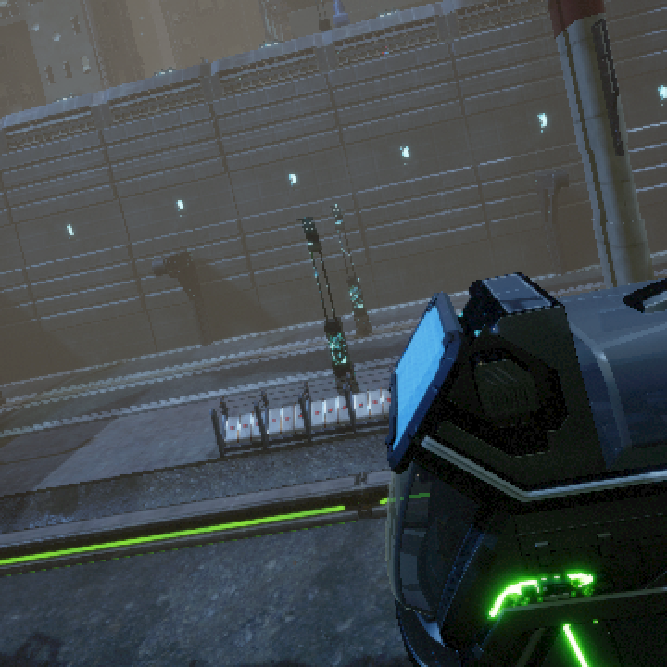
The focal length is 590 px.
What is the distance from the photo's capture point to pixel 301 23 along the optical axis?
1460 inches

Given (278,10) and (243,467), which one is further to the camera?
(278,10)

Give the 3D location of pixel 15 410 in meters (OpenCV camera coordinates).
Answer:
(-13.86, 3.10, 26.81)

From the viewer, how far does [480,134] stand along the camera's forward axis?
89.4 feet

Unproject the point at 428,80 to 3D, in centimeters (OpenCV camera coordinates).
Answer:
(454, -1212, 2663)

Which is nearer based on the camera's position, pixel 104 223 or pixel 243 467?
pixel 243 467

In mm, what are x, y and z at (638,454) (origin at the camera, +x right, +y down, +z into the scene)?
(2593, 980, 5296)

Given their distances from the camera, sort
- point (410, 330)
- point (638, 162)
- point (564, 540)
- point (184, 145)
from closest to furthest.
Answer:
point (564, 540)
point (410, 330)
point (638, 162)
point (184, 145)

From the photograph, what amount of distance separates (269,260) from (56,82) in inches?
1052

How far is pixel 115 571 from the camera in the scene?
14.6 metres

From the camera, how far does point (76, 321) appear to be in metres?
31.8

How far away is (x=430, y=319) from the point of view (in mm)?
7202

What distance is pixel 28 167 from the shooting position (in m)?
29.9

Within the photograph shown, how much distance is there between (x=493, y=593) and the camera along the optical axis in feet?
19.1

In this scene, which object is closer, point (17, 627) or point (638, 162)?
point (17, 627)

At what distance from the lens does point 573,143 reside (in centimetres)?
2675

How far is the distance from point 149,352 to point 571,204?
74.8 feet

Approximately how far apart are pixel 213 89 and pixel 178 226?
7.21m

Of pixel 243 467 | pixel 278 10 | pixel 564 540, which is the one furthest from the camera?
pixel 278 10

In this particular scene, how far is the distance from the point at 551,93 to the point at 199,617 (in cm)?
2505

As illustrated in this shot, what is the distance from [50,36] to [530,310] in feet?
159

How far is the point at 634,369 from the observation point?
755 cm

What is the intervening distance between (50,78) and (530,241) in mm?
37392
